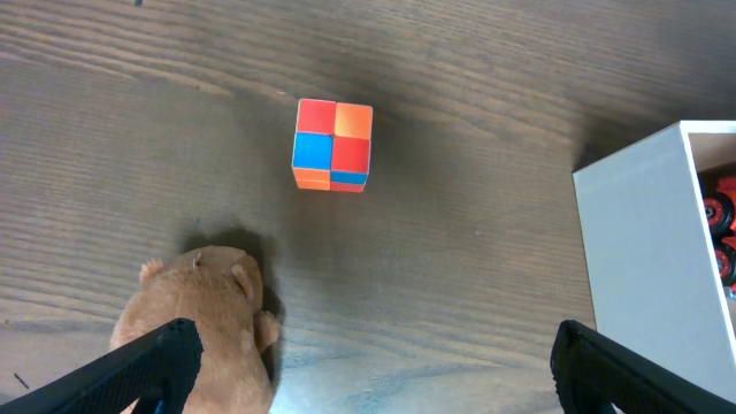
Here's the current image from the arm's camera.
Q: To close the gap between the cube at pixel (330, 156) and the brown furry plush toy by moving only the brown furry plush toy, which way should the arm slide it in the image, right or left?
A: right
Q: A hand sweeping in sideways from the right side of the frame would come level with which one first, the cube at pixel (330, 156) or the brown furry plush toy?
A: the cube
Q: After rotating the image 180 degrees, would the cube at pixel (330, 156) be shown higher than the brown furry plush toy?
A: no
